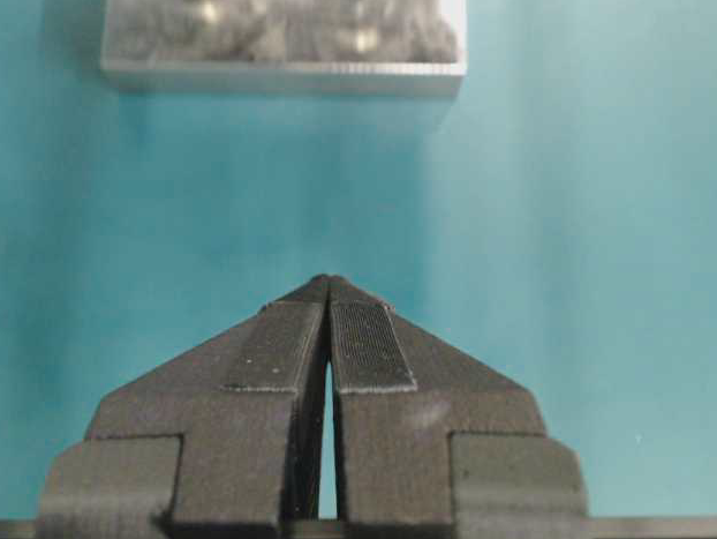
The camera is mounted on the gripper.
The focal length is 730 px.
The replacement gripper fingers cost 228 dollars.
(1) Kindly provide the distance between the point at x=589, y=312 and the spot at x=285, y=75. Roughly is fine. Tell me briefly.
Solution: Approximately 16 centimeters.
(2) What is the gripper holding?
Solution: Nothing
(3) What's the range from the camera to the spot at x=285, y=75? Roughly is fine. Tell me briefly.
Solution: Approximately 31 centimeters.
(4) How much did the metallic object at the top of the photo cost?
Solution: Can't tell from the photo
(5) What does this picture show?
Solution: A dark two-fingered gripper points across a teal surface toward a silvery, blurry metallic object at the top edge.
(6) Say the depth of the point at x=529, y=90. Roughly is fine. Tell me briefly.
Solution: That's 33 centimeters.
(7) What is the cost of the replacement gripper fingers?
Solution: They cost 228 dollars.
